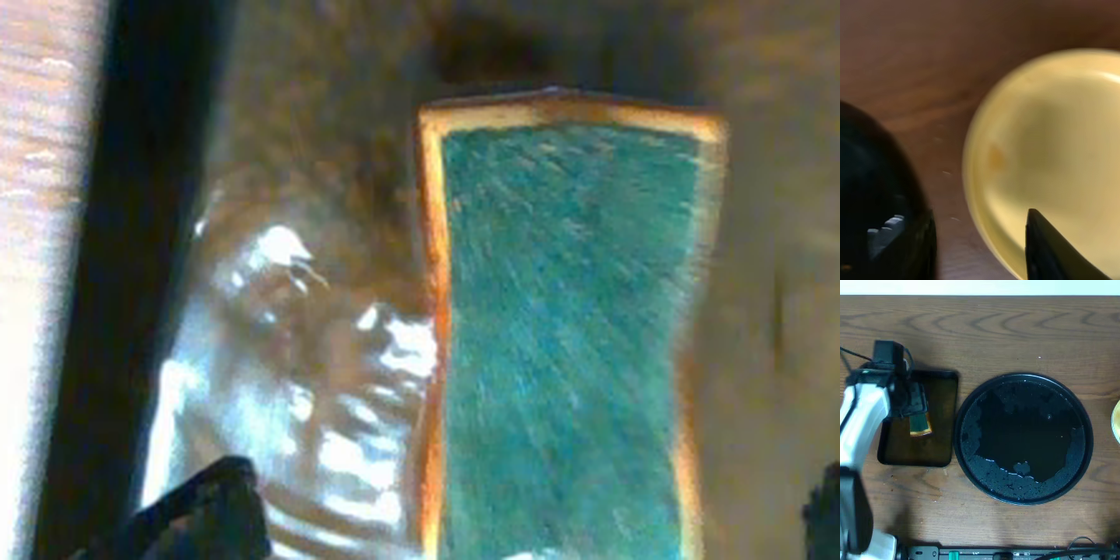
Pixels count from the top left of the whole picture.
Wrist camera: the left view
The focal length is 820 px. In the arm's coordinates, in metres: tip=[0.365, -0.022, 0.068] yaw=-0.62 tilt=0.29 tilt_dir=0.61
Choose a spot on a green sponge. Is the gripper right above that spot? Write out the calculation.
Green sponge: pixel (563, 327)
Where the gripper would land: (505, 350)
Offset right in the picture ≈ 0.010 m
Offset up in the picture ≈ 0.003 m
Picture right, in the arm's axes = (cos(yaw), sin(yaw)) = (cos(-0.62), sin(-0.62)) = (0.814, -0.581)
Picture up, in the arm's axes = (-sin(yaw), cos(yaw)) = (0.581, 0.814)
Move = offset right × picture right + offset up × picture up = 0.010 × (0.814, -0.581) + 0.003 × (0.581, 0.814) = (0.010, -0.003) m
Goal = tip + move = (0.365, -0.022) + (0.010, -0.003) = (0.375, -0.025) m
Length of the move = √(0.010² + (-0.003)²) = 0.010 m
Lined up (within 0.02 m)? 0.010 < 0.02, so yes
